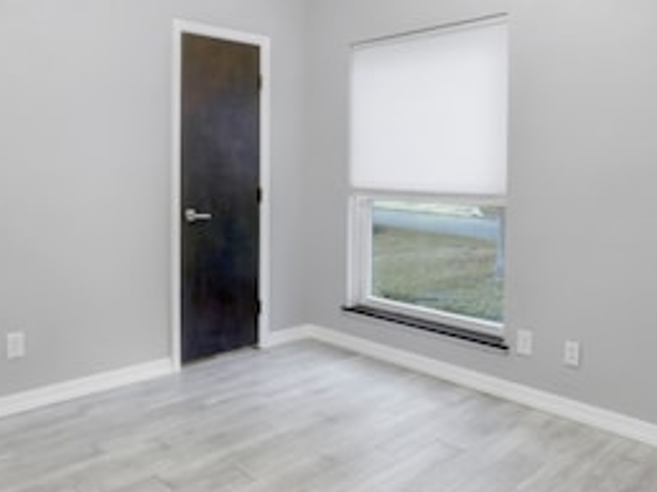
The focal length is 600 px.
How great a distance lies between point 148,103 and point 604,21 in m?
2.43

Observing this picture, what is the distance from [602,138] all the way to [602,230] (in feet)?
1.43

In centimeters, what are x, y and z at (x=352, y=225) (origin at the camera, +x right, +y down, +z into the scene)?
(16, -17, 412)

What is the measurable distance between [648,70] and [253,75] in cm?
231

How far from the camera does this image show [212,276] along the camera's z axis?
385cm

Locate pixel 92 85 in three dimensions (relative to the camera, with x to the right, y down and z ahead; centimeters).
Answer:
(-128, -89, 316)

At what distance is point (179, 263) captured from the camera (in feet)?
11.9

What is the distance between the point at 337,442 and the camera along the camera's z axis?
2817 millimetres

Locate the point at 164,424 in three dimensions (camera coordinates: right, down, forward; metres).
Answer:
(-0.80, 0.84, 2.97)

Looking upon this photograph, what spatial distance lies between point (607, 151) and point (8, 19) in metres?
2.95

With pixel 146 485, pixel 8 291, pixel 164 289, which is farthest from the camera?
pixel 164 289

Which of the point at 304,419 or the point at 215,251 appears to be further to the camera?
the point at 215,251

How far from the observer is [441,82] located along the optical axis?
350cm

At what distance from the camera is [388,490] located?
242cm

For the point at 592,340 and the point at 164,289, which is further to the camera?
the point at 164,289

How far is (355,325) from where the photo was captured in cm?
411

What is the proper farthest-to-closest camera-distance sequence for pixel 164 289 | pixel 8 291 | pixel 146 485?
pixel 164 289, pixel 8 291, pixel 146 485

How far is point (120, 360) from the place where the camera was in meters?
3.46

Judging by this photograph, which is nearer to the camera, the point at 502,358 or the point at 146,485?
the point at 146,485

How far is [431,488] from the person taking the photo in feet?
8.03

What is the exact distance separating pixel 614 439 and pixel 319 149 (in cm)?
247

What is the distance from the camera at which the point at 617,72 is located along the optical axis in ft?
9.10

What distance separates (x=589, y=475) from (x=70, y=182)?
2.80 metres
